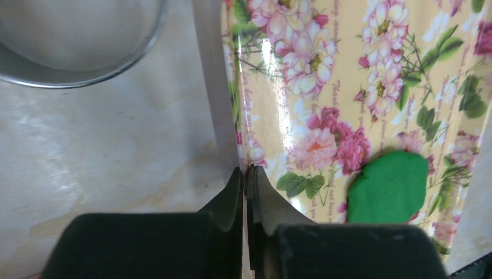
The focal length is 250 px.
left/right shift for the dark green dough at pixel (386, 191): Right: 0.106 m.
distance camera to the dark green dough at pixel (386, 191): 0.194 m.
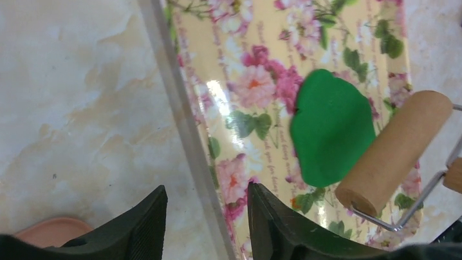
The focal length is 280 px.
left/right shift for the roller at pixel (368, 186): Right: 0.101 m.
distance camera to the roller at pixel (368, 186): 0.177 m.
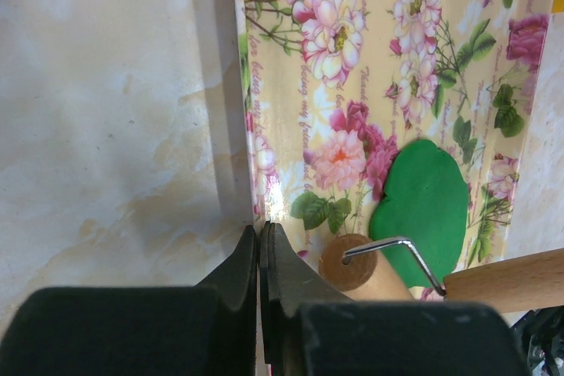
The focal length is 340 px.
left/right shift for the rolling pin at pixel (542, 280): Right: 0.120 m.
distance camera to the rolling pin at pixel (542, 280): 0.145 m.
